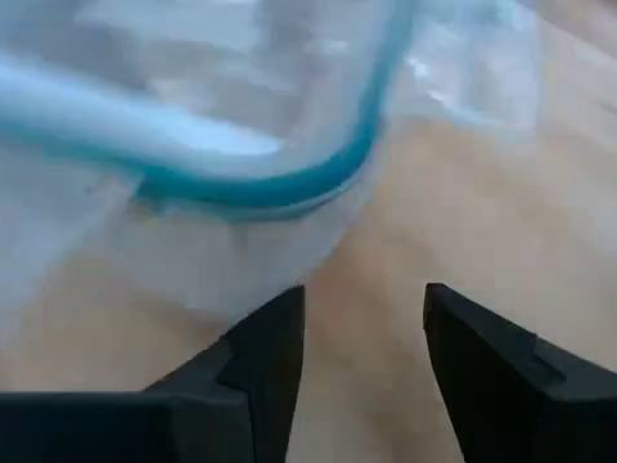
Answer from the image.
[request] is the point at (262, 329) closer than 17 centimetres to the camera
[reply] yes
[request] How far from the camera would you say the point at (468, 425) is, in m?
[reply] Depth: 0.080 metres.
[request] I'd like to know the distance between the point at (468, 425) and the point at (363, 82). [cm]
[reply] About 18.0 centimetres, straight-line.
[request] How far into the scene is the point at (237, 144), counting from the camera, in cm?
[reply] Roughly 17.8 centimetres from the viewpoint.
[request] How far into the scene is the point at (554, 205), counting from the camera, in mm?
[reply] 174 millimetres or so.
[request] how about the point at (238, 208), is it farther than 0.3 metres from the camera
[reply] no
